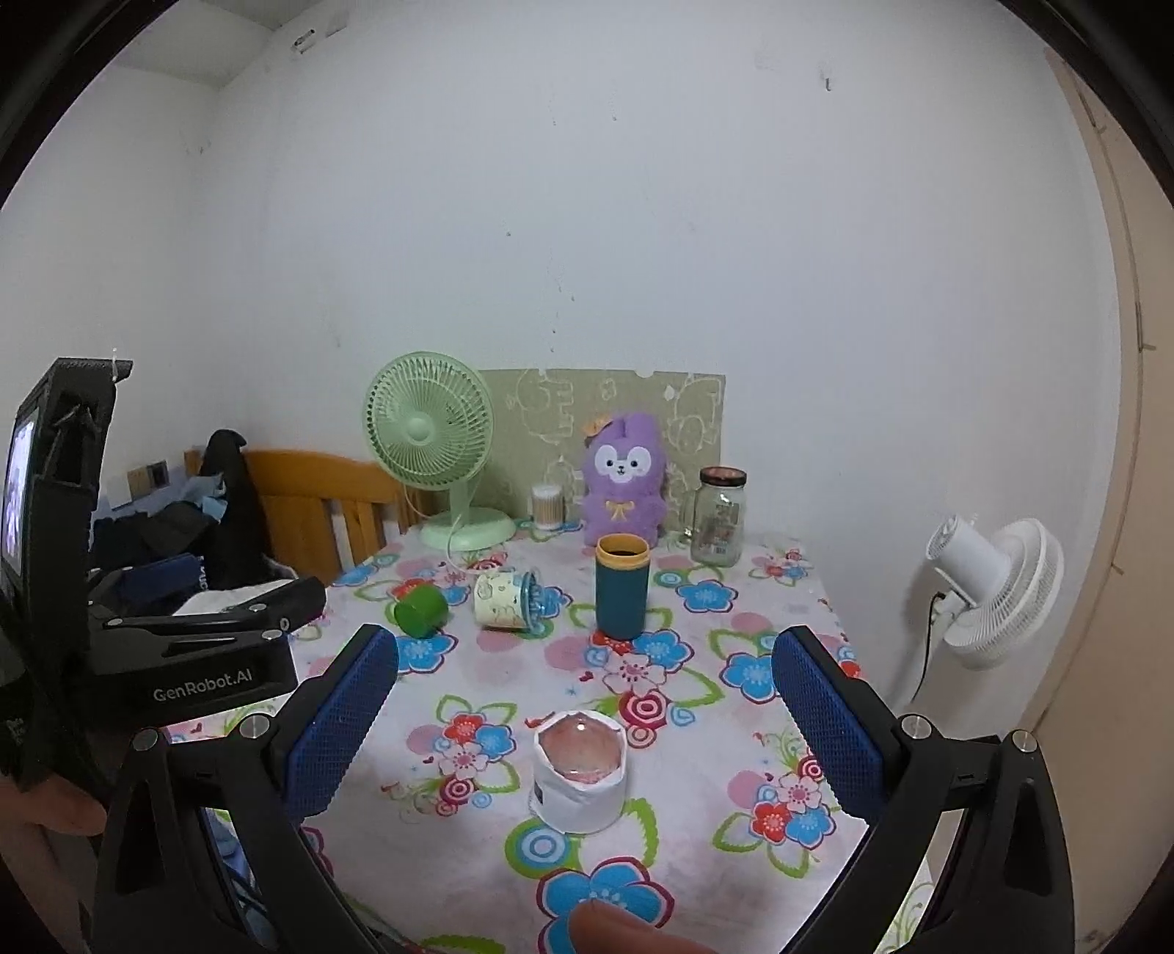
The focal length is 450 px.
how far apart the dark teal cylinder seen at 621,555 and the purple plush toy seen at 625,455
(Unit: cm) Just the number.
26.6
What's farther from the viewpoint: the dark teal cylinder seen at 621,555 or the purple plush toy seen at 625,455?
purple plush toy
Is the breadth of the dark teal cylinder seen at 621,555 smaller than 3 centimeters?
no
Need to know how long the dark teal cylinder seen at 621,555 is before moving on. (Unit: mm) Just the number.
122
